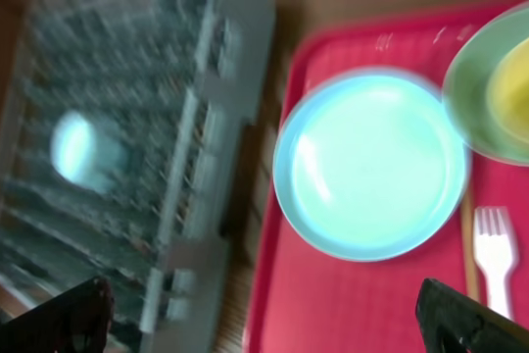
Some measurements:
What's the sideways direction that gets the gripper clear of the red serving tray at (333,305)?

Left

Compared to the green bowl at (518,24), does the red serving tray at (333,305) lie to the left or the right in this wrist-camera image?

Left

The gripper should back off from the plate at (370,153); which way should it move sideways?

Left

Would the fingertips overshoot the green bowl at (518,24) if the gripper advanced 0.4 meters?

Yes

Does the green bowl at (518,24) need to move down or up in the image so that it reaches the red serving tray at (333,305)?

Down

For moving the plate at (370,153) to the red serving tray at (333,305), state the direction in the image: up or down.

Down

